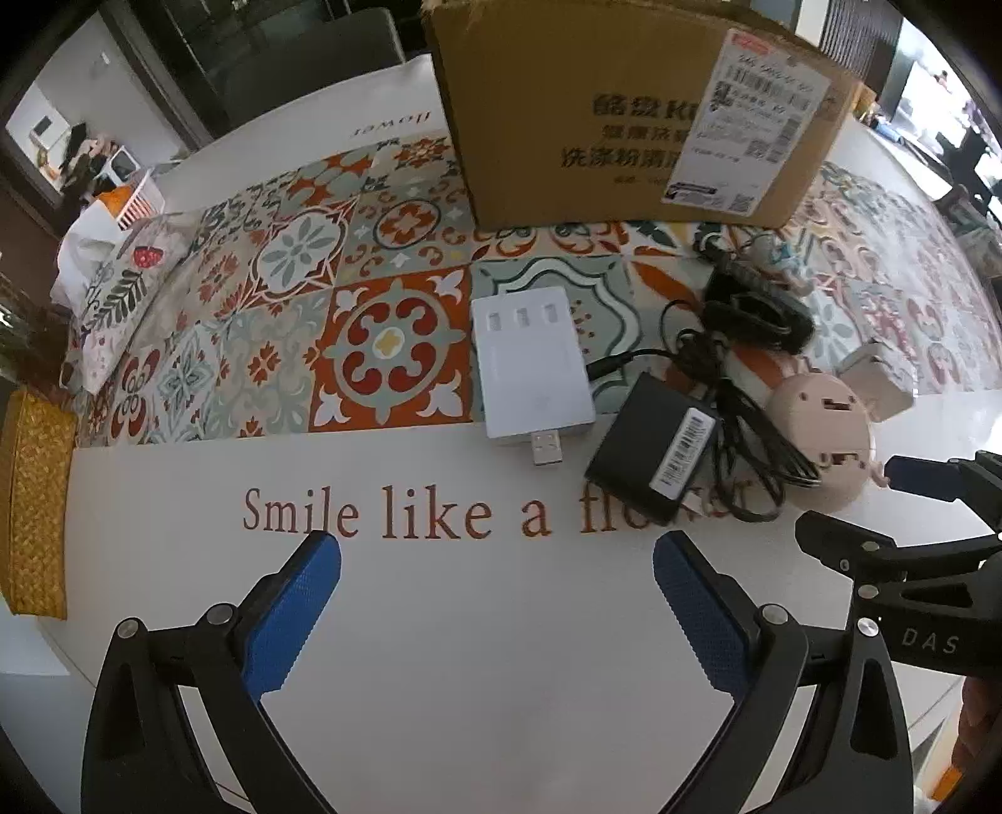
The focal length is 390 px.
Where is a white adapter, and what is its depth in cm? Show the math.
Pixel: (533, 380)
Endpoints: (480, 383), (585, 370)
Size in pixels = √((585 − 480)² + (383 − 370)²) = 106 px
True size ≈ 4.9 cm
Depth = focal length × true size ÷ size in pixels = 390 × 4.9 ÷ 106 = 18.0 cm
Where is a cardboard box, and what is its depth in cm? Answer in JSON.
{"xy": [586, 111], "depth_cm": 13.6}
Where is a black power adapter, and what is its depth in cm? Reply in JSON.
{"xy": [652, 450], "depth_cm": 14.4}
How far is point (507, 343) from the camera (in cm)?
18.1
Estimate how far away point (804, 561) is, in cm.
14.4
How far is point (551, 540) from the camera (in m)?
0.167
